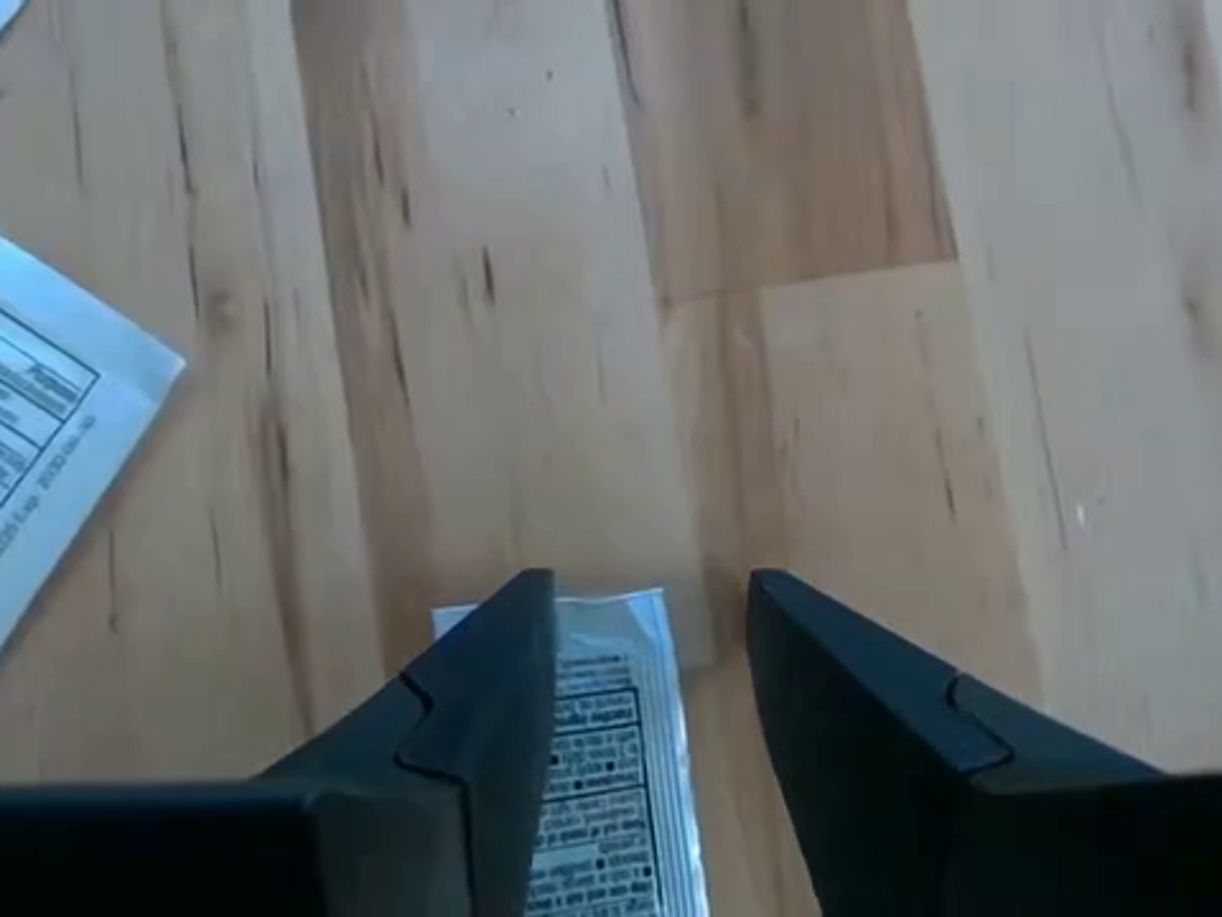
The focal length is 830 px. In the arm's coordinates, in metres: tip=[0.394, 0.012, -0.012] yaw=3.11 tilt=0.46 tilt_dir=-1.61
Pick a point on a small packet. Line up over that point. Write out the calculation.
Small packet: pixel (612, 742)
Going straight down, the gripper lands at: (654, 601)
Offset right in the picture ≈ -0.005 m
Offset up in the picture ≈ -0.019 m
Picture right, in the arm's axes = (cos(yaw), sin(yaw)) = (cos(3.11), sin(3.11)) = (-1.000, 0.032)
Picture up, in the arm's axes = (-sin(yaw), cos(yaw)) = (-0.032, -1.000)
Move = offset right × picture right + offset up × picture up = -0.005 × (-1.000, 0.032) + (-0.019) × (-0.032, -1.000) = (0.006, 0.019) m
Target = tip + move = (0.394, 0.012) + (0.006, 0.019) = (0.400, 0.031) m
Length of the move = √(0.006² + 0.019²) = 0.01992 m
Lined up before the move (within 0.02 m)? 0.01992 < 0.02, so yes
